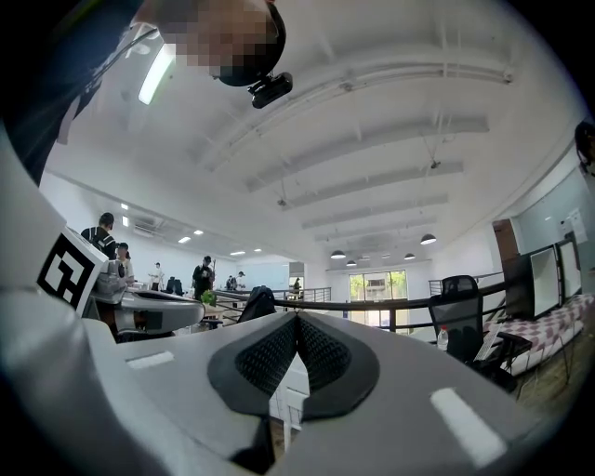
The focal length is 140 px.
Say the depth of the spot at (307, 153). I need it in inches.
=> Looks like 97.9 inches.
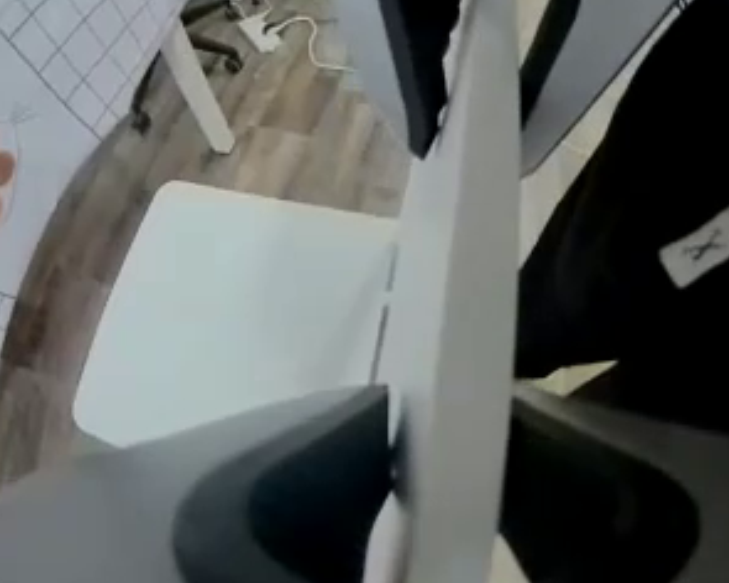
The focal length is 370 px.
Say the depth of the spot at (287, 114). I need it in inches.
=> Looks like 43.1 inches.
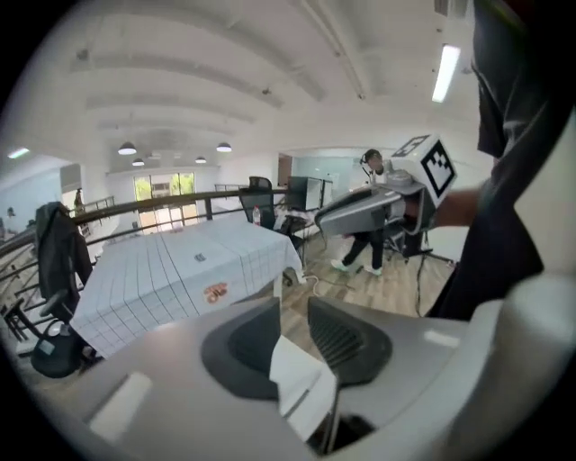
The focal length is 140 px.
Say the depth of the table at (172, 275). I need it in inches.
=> Looks like 17.5 inches.
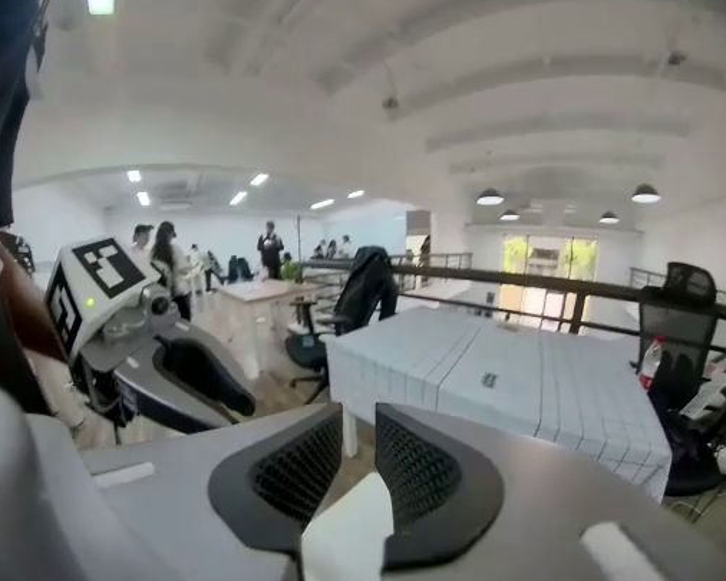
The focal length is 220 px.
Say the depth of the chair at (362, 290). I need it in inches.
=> Looks like 59.9 inches.
